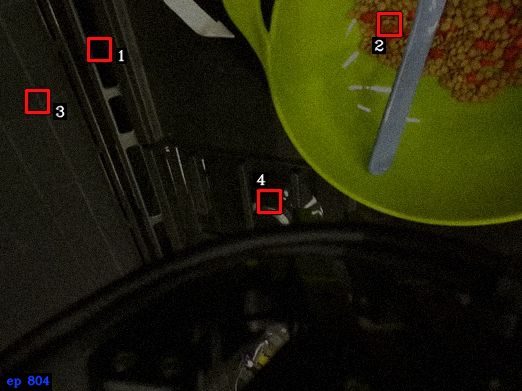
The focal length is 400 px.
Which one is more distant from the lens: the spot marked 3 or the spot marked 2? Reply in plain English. The more distant is the spot marked 3.
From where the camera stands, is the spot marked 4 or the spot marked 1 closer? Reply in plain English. Should be the spot marked 1.
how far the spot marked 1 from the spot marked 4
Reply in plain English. Looks like 252mm.
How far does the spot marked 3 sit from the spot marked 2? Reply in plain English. About 356mm, straight-line.
